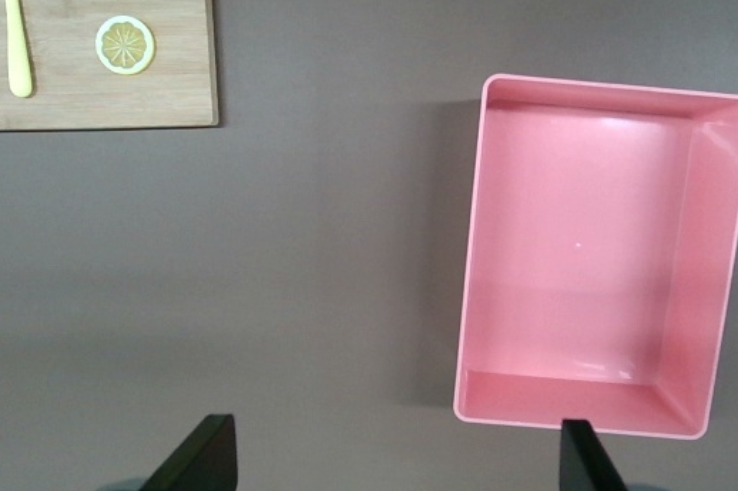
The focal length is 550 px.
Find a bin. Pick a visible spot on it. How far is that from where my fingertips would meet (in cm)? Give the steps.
Where the fingertips would meet: at (403, 429), depth ≈ 16.4 cm
Bin: at (723, 268), depth ≈ 50.9 cm
Ahead = object depth - fingertip depth = 50.9 - 16.4 = 34.5 cm
Right of the fingertips ≈ 27.4 cm
Down from the fingertips ≈ -2.3 cm
Total distance = √(ahead² + right² + down²) = √(34.5² + 27.4² + (-2.3)²) = 44.1 cm
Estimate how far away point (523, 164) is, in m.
0.59
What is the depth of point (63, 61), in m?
0.56
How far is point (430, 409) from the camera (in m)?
0.62
